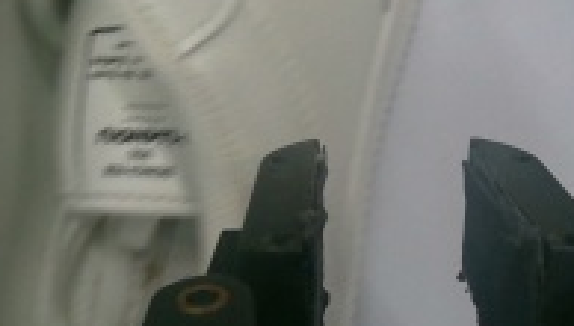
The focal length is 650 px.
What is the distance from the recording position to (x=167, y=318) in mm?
68

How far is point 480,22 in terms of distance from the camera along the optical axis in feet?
0.701

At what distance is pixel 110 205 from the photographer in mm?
185

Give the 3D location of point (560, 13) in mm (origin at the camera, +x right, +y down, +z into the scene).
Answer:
(92, -50, 208)

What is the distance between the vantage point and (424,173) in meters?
0.202

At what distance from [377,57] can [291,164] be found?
12.3 centimetres

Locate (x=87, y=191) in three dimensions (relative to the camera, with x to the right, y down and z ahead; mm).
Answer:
(-56, 8, 188)

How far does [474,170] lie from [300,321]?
3.7 cm

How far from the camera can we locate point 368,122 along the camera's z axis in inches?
8.22

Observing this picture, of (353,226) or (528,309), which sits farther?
(353,226)

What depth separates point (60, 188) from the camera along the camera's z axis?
0.637 ft

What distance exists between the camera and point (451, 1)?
0.219 metres

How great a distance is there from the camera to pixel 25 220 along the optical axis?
18.9 centimetres

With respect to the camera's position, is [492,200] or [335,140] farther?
[335,140]

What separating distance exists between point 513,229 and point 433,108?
13.3cm

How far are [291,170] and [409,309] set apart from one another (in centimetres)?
10.8

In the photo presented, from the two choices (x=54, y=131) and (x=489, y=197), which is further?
(x=54, y=131)

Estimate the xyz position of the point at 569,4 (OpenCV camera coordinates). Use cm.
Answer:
(9.5, -5.3, 20.8)

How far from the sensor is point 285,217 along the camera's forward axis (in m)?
0.084

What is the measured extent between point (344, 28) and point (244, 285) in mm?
152
